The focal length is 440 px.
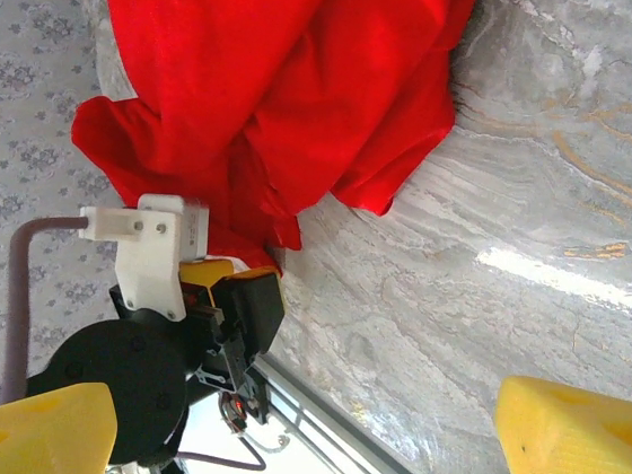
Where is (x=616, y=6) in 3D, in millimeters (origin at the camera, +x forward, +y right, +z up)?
(148, 99, 77)

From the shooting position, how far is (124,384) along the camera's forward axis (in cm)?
17.5

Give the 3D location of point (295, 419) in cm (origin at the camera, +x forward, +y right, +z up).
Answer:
(45.0, -2.2, -18.6)

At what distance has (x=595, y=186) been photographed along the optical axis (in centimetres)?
17.0

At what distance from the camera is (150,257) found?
0.797 ft

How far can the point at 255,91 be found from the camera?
195mm

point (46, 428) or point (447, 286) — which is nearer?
point (46, 428)

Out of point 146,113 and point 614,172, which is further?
point 146,113

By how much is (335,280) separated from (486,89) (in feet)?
0.560

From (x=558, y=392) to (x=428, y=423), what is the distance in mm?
227

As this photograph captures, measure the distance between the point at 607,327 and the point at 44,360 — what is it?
80.1cm

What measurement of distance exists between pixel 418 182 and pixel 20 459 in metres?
0.206

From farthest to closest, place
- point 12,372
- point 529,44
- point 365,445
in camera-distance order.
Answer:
1. point 365,445
2. point 529,44
3. point 12,372

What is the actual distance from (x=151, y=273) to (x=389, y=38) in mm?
173

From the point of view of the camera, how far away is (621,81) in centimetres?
15.4

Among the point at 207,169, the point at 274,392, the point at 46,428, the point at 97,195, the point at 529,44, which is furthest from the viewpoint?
the point at 97,195

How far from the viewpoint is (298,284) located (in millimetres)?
360

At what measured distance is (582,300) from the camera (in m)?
0.187

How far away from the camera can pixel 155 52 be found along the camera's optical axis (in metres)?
0.205

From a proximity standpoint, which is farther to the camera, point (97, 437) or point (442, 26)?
point (442, 26)

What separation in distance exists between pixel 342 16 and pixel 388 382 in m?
0.235

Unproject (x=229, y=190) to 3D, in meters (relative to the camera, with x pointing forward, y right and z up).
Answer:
(0.311, -0.061, 0.033)

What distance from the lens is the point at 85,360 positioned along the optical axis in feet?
0.559
